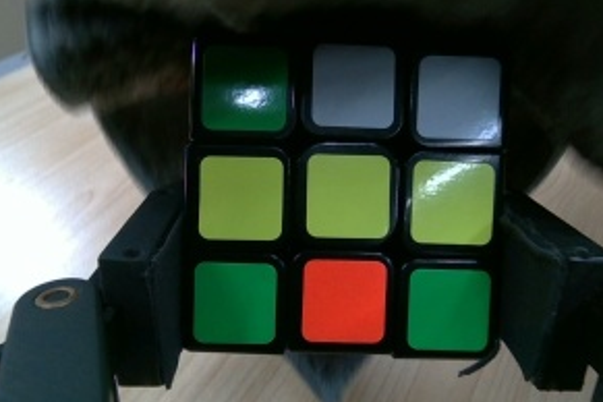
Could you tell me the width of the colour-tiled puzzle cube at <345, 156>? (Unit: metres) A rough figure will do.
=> 0.06
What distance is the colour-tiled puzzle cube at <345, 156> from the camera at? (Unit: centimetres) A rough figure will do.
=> 8
